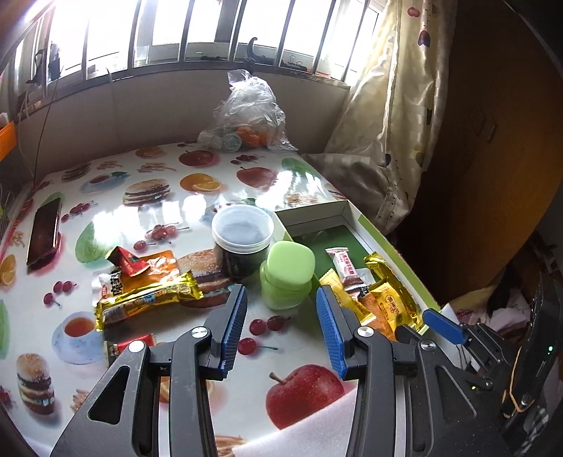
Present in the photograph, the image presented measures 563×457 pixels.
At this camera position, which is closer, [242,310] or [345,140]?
[242,310]

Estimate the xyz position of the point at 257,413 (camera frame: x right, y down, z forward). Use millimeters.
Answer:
(-21, 168, 153)

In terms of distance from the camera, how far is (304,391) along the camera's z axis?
0.580 ft

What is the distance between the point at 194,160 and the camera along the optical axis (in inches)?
17.29

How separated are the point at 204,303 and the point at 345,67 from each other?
84.6 centimetres

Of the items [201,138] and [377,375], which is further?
[201,138]

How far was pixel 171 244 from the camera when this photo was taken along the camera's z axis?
10.66 inches

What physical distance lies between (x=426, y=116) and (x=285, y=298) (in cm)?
69.3

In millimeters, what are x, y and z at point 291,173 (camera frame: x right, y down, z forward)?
(25, -137, 461)

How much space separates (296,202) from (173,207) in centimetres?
21.7

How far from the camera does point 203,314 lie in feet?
0.70

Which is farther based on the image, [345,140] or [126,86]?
[345,140]

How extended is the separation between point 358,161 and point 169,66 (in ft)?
2.08

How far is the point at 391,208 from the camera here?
650mm

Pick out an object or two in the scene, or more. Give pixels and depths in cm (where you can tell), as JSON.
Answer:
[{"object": "dark clear-lidded tub", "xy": [243, 243]}, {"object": "desk", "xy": [141, 214], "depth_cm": 29.5}]

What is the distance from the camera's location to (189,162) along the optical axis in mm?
430

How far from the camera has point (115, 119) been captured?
1.245 ft

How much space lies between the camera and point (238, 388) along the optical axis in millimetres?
168
